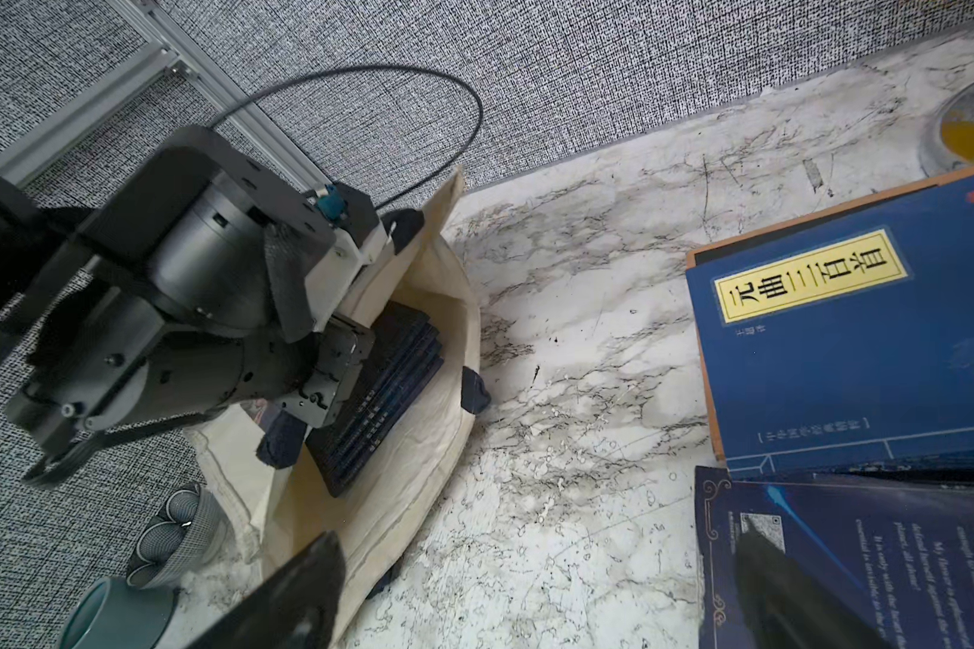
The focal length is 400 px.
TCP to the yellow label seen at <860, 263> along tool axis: 16 cm
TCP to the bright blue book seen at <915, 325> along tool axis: 12 cm
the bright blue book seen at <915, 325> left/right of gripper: right
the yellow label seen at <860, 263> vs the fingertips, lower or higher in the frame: higher
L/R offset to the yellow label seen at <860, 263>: right: 18 cm
